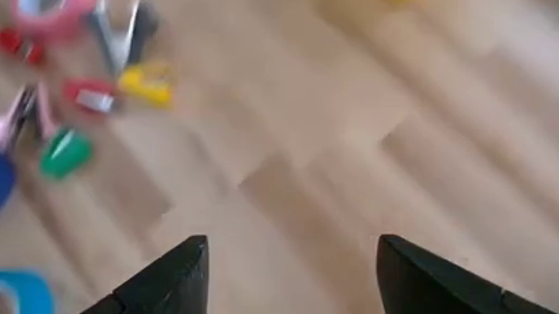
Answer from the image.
If this photo were cut into a left photo and a right photo, which one, right or left, would the blue tape roll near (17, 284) mostly be missing from?
a: right
b: left
a

Suppose a grasp at the current spot misses the blue tape roll. Seen from the camera, which side of the empty grasp is the blue tape roll on, right or left?
a: right
b: left
b

